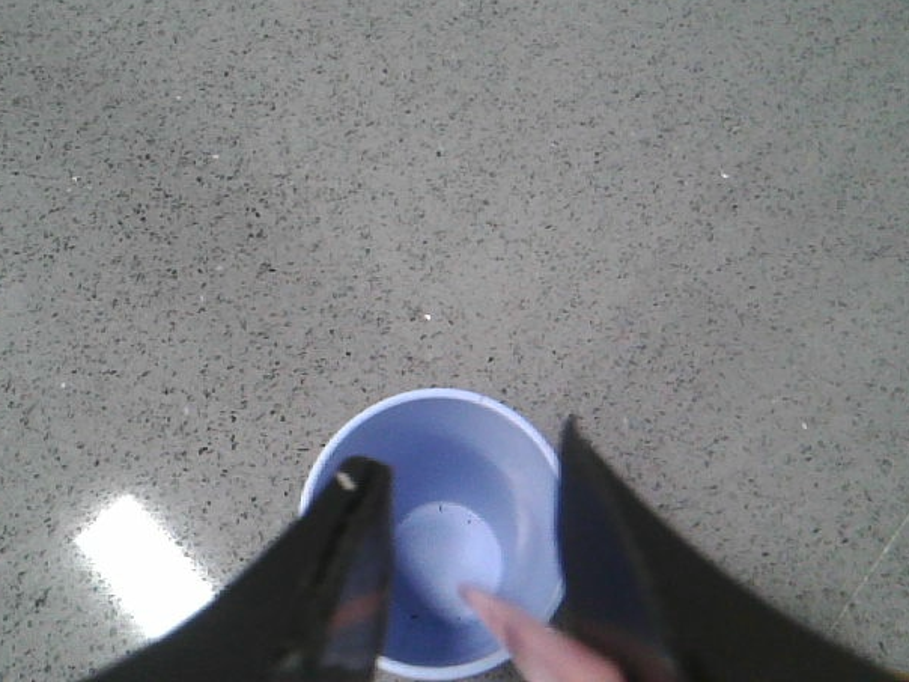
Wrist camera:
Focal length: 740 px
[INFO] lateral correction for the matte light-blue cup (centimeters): 0.4 to the right
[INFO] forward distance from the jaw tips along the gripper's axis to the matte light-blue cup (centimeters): 13.7
